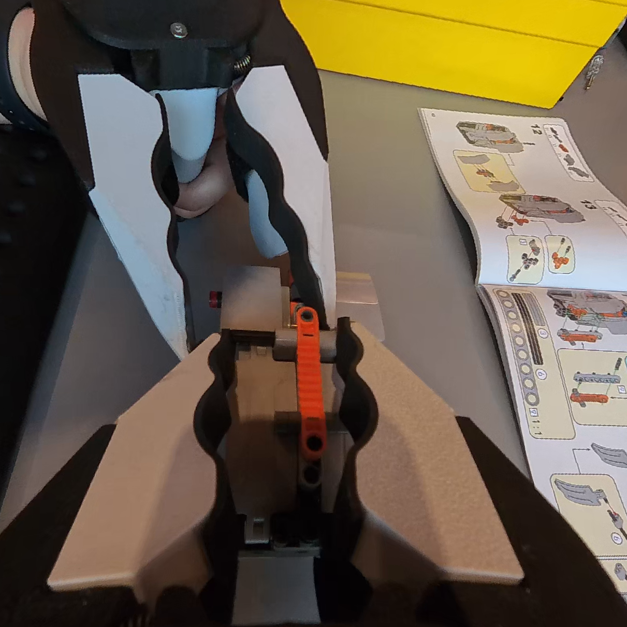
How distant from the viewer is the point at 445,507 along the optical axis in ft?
0.23

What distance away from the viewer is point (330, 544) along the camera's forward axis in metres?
0.12

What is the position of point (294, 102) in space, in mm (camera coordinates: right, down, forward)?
(-8, -77, 170)

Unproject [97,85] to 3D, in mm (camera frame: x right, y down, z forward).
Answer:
(-73, -74, 147)

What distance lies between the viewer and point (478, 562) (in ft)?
0.20

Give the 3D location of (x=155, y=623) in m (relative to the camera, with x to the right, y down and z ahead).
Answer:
(-0.022, 0.043, 0.051)

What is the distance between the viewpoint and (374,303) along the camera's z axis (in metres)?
0.17

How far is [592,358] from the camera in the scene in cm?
23.7

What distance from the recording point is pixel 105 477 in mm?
73

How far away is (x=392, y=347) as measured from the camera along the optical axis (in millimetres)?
230

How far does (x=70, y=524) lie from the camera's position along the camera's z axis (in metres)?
0.06

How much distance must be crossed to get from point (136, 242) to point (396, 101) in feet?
1.00

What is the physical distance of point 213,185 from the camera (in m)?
0.22
